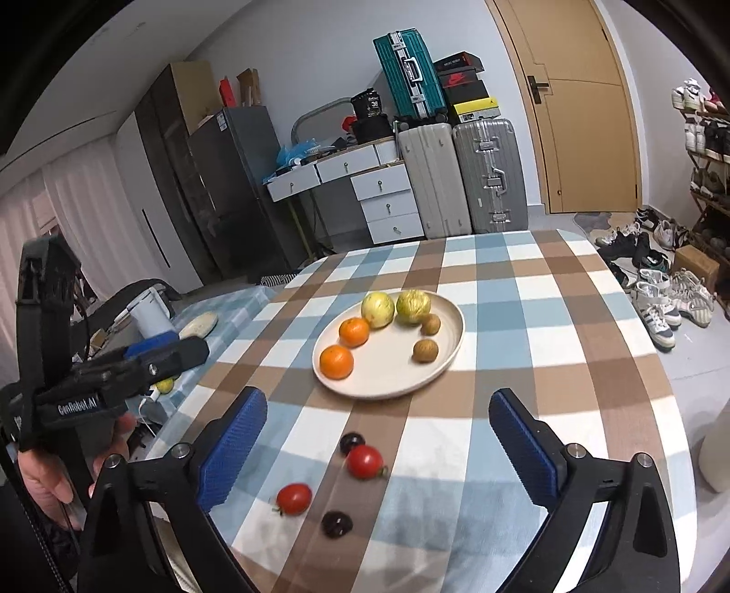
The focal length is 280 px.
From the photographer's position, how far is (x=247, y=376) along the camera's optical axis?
0.42 meters

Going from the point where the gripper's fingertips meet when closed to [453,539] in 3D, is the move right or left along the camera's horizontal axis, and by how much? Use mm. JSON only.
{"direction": "right", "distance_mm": 58}

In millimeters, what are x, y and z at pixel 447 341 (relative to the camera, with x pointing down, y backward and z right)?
(33, -345, 88)

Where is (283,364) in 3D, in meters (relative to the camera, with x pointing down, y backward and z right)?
(0.076, -0.414, -0.147)

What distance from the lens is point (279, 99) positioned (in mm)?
1886

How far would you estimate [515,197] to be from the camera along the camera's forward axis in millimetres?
1522

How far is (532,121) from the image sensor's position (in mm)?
1589

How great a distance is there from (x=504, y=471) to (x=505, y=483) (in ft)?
0.04

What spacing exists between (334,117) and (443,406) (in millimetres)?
2441

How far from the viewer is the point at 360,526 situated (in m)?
0.19

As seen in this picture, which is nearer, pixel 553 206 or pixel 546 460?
pixel 546 460

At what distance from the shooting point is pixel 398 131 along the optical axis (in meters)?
1.56

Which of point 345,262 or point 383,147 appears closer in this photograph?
point 345,262

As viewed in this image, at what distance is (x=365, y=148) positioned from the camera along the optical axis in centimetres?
161.6

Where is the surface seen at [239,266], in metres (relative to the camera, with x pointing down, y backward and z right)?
(-0.474, -2.414, -1.323)

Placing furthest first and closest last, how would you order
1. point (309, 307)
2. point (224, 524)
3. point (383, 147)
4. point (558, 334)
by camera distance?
point (383, 147), point (309, 307), point (558, 334), point (224, 524)

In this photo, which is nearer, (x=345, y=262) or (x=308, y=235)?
(x=345, y=262)

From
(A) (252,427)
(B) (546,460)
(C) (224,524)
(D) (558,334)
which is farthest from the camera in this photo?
(D) (558,334)

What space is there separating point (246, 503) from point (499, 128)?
1.95 m

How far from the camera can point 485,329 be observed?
0.35 metres

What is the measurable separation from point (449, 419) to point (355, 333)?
0.17 m

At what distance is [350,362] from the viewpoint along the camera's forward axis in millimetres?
340

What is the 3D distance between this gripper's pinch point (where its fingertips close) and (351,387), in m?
0.21

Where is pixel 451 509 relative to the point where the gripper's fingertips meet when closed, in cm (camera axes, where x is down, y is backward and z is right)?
(12.1, -5.3, 5.9)

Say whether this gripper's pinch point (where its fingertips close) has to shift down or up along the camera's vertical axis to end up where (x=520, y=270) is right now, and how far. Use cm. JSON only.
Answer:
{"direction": "up", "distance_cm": 11.4}

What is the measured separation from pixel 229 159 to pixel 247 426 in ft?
7.74

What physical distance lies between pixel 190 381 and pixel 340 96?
2340mm
